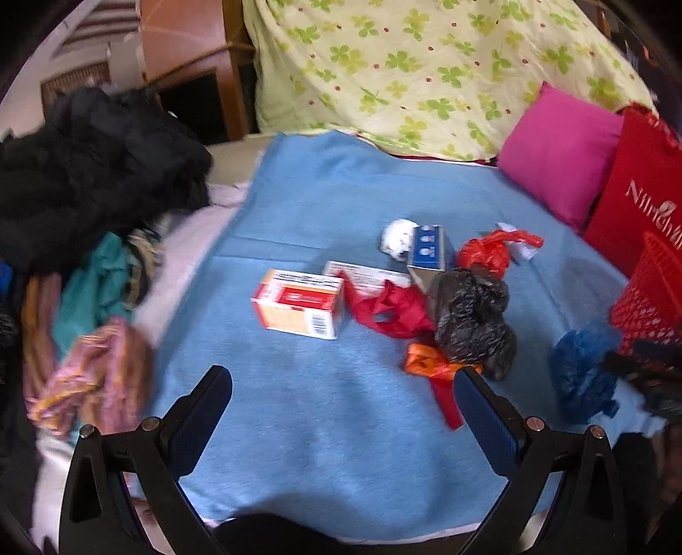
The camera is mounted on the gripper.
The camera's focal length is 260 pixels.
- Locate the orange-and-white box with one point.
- (300, 303)
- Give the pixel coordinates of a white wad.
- (396, 240)
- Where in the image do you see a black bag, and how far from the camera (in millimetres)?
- (473, 320), 194 mm
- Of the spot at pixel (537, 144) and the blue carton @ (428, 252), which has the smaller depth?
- the blue carton @ (428, 252)
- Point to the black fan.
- no black fan in view
